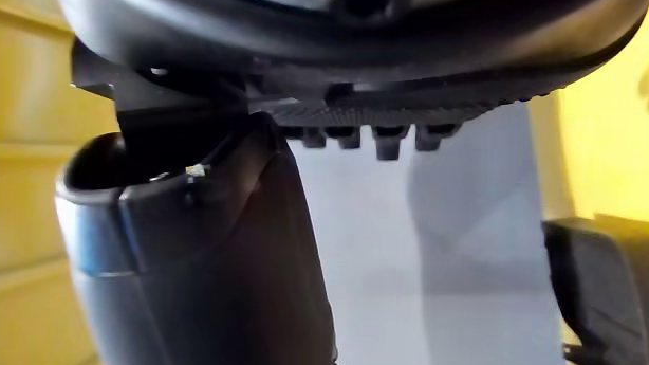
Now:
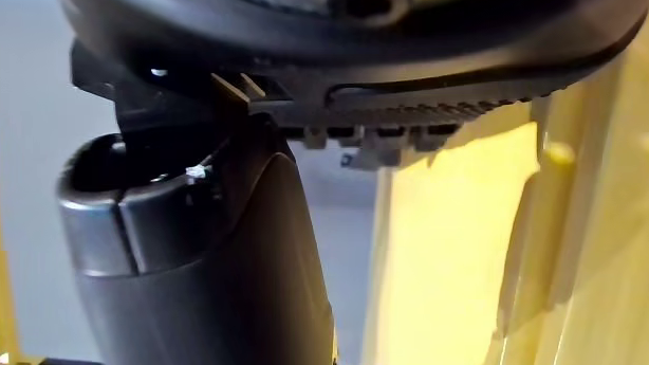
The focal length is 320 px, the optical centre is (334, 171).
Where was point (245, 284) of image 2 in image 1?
on the gripper
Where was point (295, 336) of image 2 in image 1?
on the gripper
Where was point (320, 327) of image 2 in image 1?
on the gripper
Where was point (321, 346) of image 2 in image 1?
on the gripper
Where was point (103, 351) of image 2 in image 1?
on the gripper
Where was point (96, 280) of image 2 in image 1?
on the gripper
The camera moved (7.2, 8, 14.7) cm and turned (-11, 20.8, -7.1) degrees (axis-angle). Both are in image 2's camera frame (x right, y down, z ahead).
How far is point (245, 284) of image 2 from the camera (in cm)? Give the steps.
In image 1: it moves with the camera, so can't triangulate
Depth ≈ 5.0 cm
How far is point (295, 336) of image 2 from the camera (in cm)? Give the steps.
In image 1: it moves with the camera, so can't triangulate
Depth ≈ 6.5 cm
